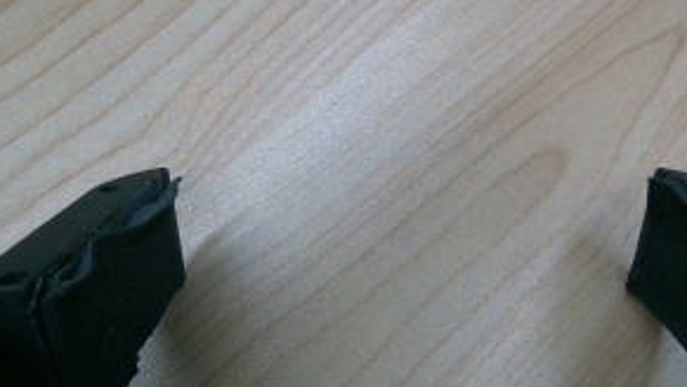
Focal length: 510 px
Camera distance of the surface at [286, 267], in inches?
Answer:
Its depth is about 3.9 in.
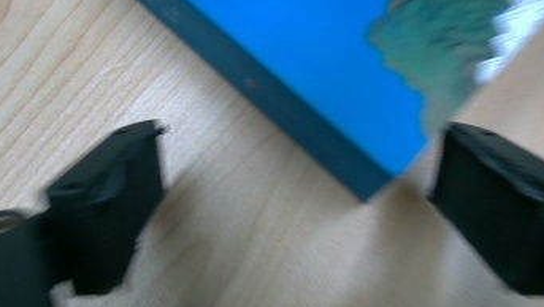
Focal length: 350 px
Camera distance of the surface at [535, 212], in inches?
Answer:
Its depth is about 2.4 in.
